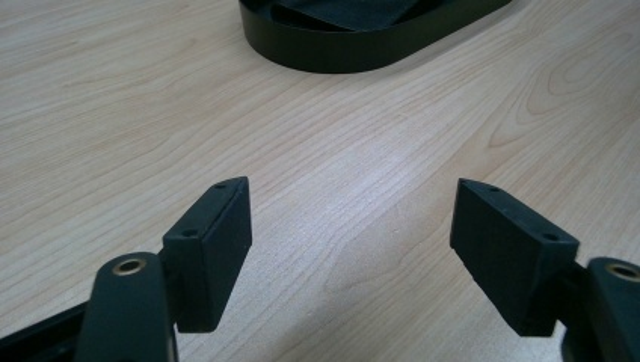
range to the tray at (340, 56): 22 centimetres
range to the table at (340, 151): 19 centimetres
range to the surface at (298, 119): 20 centimetres
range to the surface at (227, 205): 8 centimetres
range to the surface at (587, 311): 6 centimetres
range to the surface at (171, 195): 17 centimetres
